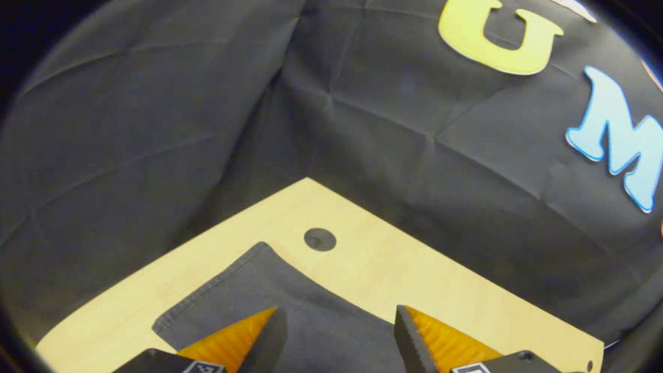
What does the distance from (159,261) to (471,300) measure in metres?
0.593

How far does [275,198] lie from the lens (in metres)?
0.531

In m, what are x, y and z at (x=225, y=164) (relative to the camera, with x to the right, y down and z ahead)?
(-0.499, -0.129, 1.055)

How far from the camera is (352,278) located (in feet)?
1.247

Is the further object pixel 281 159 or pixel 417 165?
pixel 281 159

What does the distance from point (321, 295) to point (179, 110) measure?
83.8 centimetres

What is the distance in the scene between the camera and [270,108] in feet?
3.465

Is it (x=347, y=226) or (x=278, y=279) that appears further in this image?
(x=347, y=226)

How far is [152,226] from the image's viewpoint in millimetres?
780

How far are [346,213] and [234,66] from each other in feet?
2.651

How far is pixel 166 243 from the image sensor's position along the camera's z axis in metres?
0.880

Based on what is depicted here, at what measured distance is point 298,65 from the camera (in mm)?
897

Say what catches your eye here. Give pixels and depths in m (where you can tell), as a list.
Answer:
- wooden table (110, 314)
- dark jeans (327, 359): 0.231 m

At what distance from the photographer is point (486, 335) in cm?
29.8

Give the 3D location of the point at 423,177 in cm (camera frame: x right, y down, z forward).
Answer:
(27.7, -3.7, 68.3)

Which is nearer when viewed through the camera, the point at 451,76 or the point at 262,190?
the point at 451,76

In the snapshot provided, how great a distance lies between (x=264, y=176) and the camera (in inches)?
46.21

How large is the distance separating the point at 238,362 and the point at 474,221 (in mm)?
701
